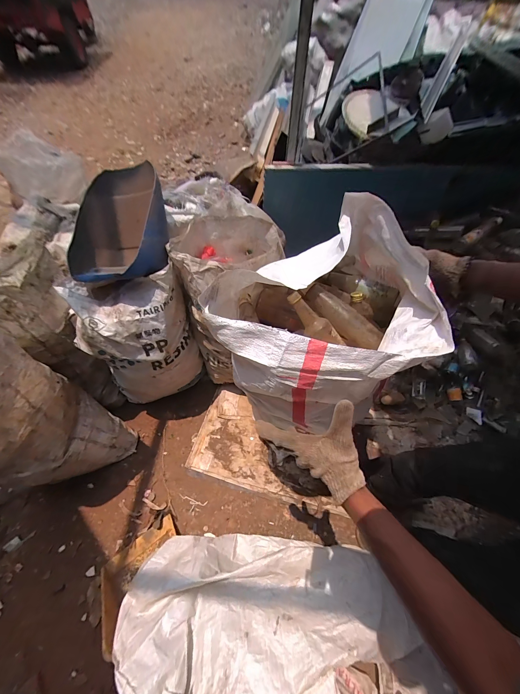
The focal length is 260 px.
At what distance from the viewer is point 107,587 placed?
886 millimetres

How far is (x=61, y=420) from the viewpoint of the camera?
2.729 feet

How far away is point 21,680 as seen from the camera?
2.593ft

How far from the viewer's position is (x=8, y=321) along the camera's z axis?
2.497ft

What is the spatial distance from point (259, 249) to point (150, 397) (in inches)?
31.23

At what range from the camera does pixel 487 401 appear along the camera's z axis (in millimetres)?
1116

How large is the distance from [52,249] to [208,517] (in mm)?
1189

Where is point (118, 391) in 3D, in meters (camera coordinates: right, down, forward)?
(-0.652, 0.208, 1.200)

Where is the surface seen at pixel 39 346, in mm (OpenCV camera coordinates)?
(-736, -1, 866)

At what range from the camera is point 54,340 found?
872mm

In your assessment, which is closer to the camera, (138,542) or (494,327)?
(138,542)

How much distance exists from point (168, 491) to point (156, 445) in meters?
0.203

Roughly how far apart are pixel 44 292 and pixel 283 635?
1197 millimetres

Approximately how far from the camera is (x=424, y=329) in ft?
1.459

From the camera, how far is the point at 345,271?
2.457 feet

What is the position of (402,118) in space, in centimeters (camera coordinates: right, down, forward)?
(58.2, -93.4, 106.2)

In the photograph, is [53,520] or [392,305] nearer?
[392,305]

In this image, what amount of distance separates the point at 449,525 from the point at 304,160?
1.703 meters

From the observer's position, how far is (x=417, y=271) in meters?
0.481

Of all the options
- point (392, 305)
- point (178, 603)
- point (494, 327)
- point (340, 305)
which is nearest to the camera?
point (340, 305)

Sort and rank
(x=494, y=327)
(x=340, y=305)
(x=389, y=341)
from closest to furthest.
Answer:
(x=389, y=341) → (x=340, y=305) → (x=494, y=327)

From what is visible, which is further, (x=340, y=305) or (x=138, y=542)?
(x=138, y=542)

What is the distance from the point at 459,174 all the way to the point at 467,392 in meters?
0.929
